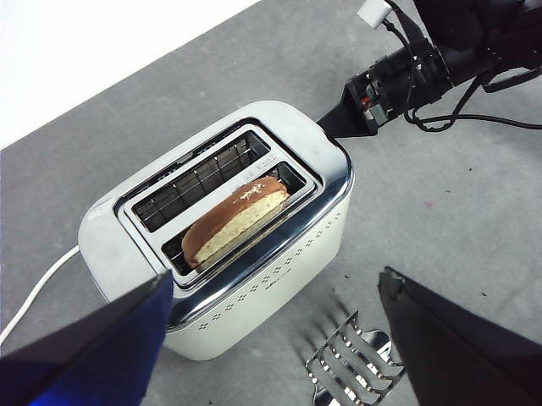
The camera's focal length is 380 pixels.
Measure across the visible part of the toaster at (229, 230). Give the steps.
True span ≈ 21.0 cm
Opposite edges: (168, 152), (285, 302)
Span in the image = sqrt((285 - 168)^2 + (302 - 152)^2) = 190 px
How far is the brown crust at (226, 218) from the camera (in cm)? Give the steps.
True span ≈ 9.4 cm
Opposite edges: (184, 254), (274, 178)
Span in the image = sqrt((274 - 184)^2 + (254 - 178)^2) = 118 px
Depth = focal length * true span / span in the image = 380 * 9.4 / 118 = 30.3 cm
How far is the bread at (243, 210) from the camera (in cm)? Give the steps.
True span ≈ 9.6 cm
Opposite edges: (184, 256), (281, 183)
Span in the image = sqrt((281 - 184)^2 + (256 - 183)^2) = 121 px
Depth = focal length * true span / span in the image = 380 * 9.6 / 121 = 30.1 cm
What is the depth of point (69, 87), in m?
0.641
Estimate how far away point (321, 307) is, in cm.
48.0
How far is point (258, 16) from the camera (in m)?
0.769
